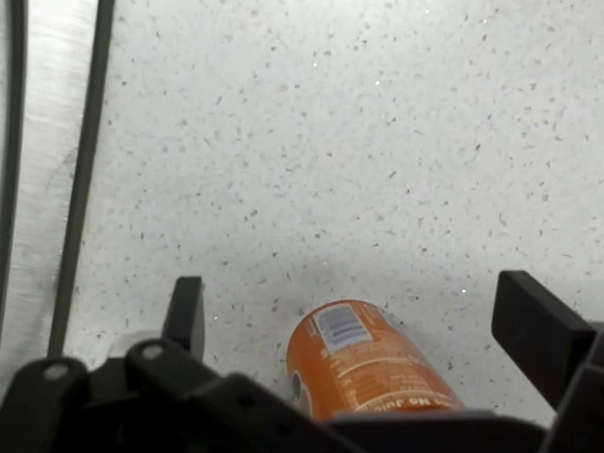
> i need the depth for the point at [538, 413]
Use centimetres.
29.2 centimetres
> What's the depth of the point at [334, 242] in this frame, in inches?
10.1 inches
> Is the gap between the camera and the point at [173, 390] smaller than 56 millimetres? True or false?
False
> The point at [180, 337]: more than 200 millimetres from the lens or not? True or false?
False
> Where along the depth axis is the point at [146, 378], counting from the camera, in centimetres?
10.4 centimetres
